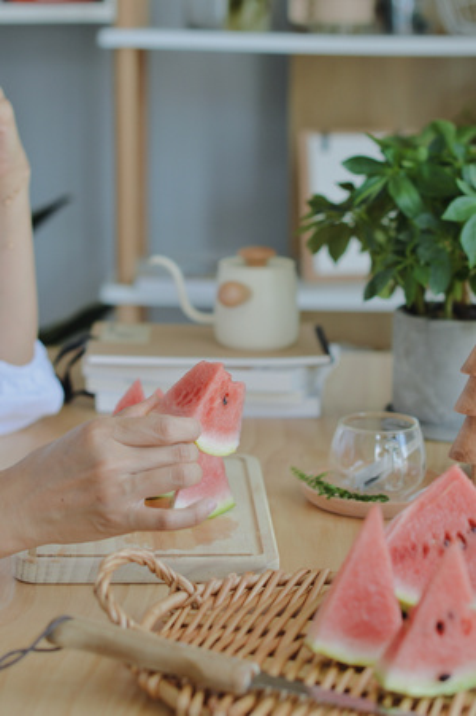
Q1. Tell me the distance from the viewpoint to the ceramic kettle near 248,299. (in cm)
A1. ~156.1 centimeters

Q2. Find the true width of the drinking glass near 378,453. (in cm)
A2. ~7.7 centimeters

Q3. Let me know the depth of the watermelon slice near 359,600. (in cm)
A3. ~99.0 centimeters

Q4. Determine the length of the watermelon slice near 359,600. (in cm)
A4. ~10.1 centimeters

Q5. Do you know how wide the ceramic kettle near 248,299 is (cm)?
A5. ~10.6 centimeters

